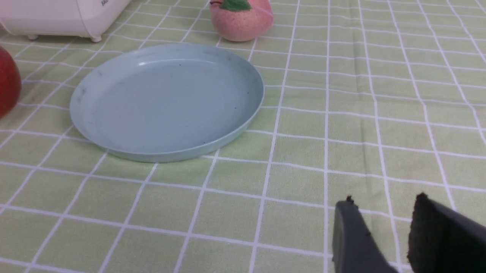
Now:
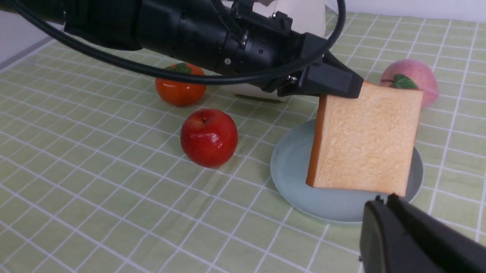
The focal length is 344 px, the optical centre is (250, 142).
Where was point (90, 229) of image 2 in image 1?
out of view
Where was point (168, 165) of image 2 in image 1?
out of view
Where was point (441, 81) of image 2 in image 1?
[275, 14]
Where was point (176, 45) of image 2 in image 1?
moved
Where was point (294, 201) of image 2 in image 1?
[107, 144]
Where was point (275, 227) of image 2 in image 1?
[78, 181]
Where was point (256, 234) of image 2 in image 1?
[47, 196]
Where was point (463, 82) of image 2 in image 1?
[296, 13]
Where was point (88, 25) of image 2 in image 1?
moved
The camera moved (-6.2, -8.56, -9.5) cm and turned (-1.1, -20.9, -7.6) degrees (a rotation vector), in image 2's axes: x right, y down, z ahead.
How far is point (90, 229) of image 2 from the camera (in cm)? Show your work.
Same point in image 1: out of view, so can't triangulate
Estimated depth ≈ 44.9 cm
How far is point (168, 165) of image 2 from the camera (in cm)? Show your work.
Same point in image 1: out of view, so can't triangulate
Estimated depth ≈ 51.5 cm
